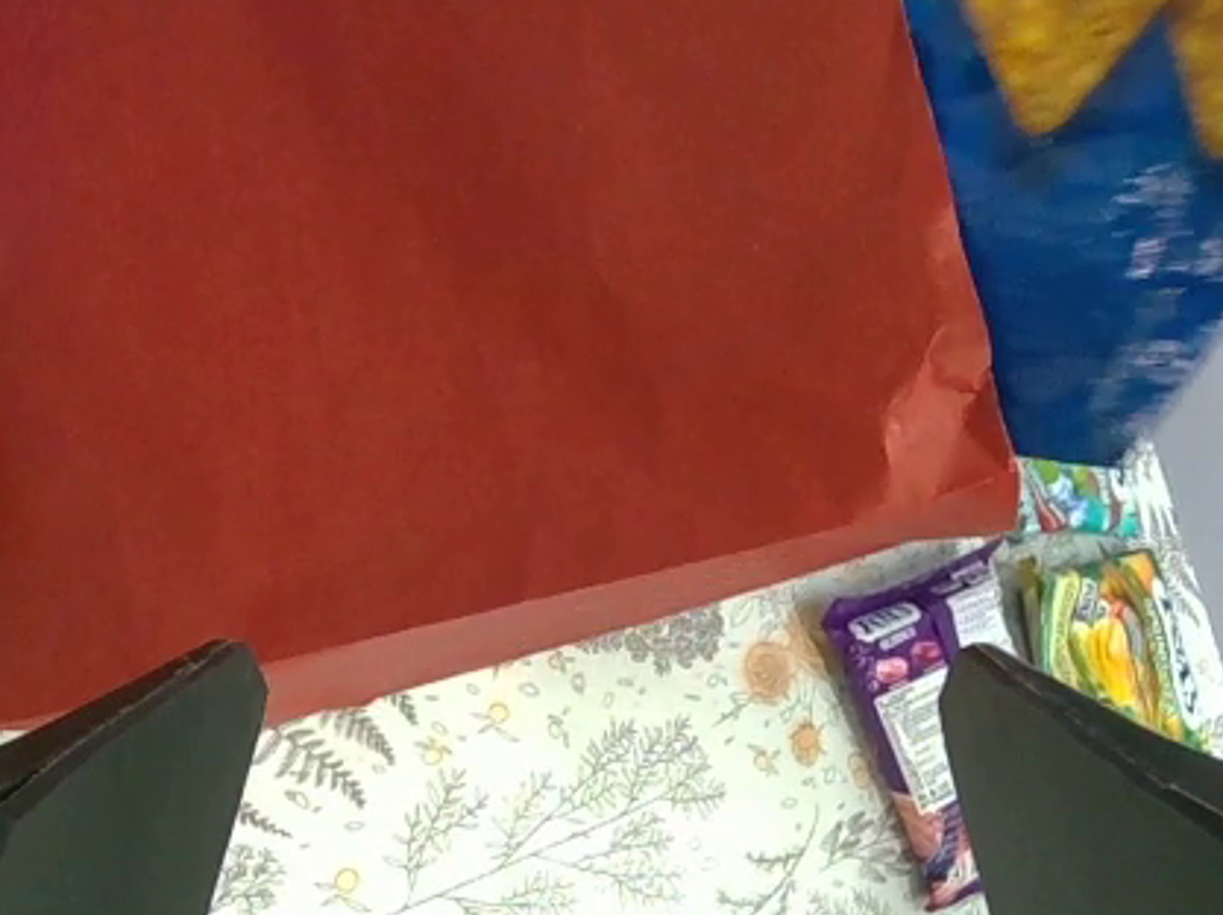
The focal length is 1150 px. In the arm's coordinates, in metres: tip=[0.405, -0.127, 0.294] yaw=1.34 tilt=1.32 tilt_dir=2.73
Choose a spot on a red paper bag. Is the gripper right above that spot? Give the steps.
Red paper bag: at (464, 285)
Where the gripper would land: (112, 857)
Error right in the picture ≈ 0.012 m
Error up in the picture ≈ 0.102 m
Picture right, in the arm's axes = (cos(yaw), sin(yaw)) = (cos(1.34), sin(1.34)) = (0.229, 0.973)
Picture up, in the arm's axes = (-sin(yaw), cos(yaw)) = (-0.973, 0.229)
Move = error right * picture right + error up * picture up = 0.012 * (0.229, 0.973) + 0.102 * (-0.973, 0.229) = (-0.096, 0.035) m
New position = tip + move = (0.405, -0.127) + (-0.096, 0.035) = (0.309, -0.092) m
Length of the move = sqrt((-0.096)^2 + 0.035^2) = 0.102 m
Lined up (within 0.02 m)? 0.102 >= 0.02, so no
